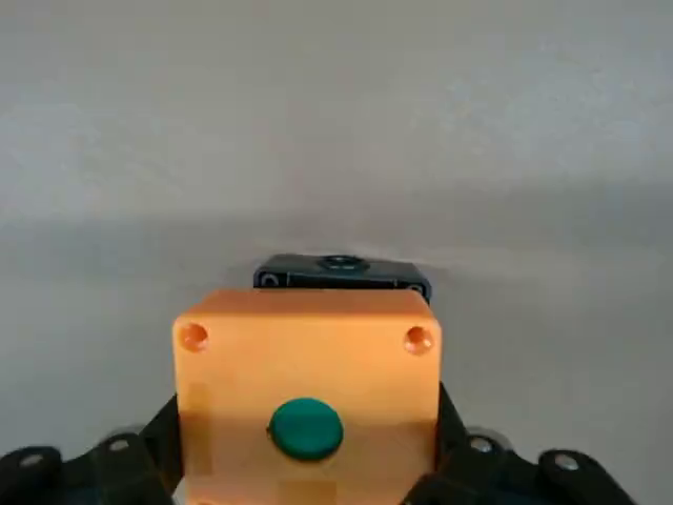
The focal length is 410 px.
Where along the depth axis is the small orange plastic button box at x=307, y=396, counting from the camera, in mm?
115
